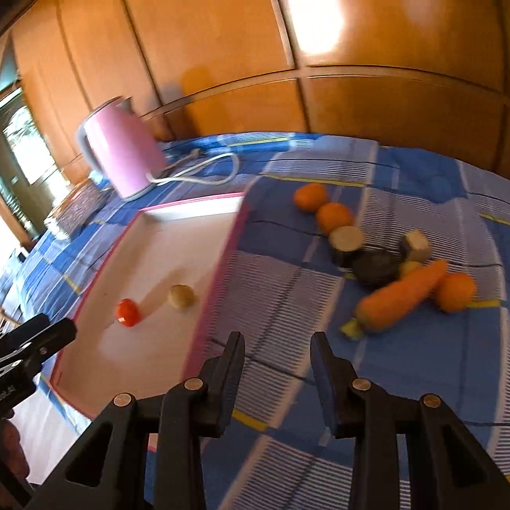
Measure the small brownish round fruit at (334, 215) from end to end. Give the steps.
Physical size ≈ 3.8 cm
Edge pixels: (317, 224), (348, 209)
Size in the image = √((348 − 317)² + (224 − 209)²) = 34 px
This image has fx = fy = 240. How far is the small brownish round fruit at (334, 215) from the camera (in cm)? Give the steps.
Distance from the camera = focal length × physical size / size in the image = 240 × 3.8 / 34 = 26.8 cm
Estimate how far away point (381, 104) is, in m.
0.325
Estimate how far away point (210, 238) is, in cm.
29.7
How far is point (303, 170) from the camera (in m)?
0.361
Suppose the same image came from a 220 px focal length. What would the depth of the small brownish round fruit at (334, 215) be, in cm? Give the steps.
Distance from the camera = focal length × physical size / size in the image = 220 × 3.8 / 34 = 24.6 cm
